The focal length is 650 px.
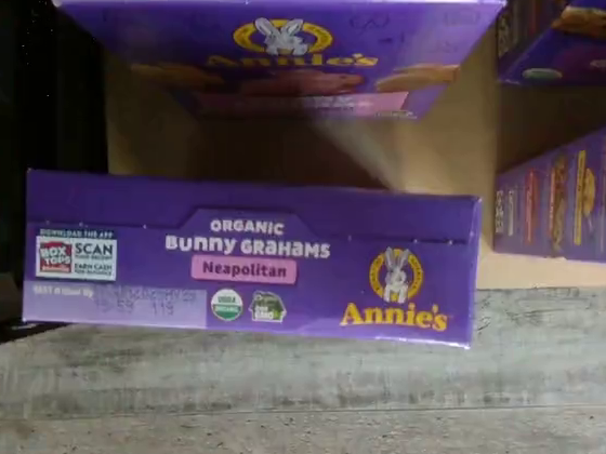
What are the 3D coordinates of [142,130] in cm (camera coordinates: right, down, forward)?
(-9.9, -6.0, 40.3)

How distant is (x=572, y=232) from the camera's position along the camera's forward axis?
25.0cm

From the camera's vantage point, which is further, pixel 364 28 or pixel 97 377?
pixel 97 377

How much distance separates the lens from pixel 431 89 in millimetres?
306

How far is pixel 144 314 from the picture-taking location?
0.645ft

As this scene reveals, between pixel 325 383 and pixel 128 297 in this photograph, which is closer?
pixel 128 297

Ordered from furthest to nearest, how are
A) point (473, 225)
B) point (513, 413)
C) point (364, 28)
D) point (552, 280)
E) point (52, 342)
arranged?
point (52, 342) → point (513, 413) → point (552, 280) → point (364, 28) → point (473, 225)

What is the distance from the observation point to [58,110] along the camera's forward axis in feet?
1.141

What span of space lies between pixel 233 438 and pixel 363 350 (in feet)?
0.370

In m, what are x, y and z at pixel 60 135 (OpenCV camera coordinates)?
(-0.128, -0.048, 0.346)

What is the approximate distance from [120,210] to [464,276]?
104 millimetres

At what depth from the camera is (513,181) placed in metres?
0.345

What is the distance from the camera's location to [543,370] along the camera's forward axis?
45.1cm

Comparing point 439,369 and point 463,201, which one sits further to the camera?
point 439,369

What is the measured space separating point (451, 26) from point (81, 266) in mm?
141

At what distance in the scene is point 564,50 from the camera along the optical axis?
0.318 m

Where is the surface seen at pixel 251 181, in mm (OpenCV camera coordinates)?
(-31, -28, 398)

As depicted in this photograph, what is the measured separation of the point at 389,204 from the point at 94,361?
0.352 m

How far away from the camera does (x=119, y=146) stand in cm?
40.4

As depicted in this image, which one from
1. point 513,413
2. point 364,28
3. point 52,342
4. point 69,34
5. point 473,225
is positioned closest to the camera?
point 473,225

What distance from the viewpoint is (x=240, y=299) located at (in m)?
0.194

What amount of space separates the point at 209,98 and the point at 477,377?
27.1 cm

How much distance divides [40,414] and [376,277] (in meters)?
0.379
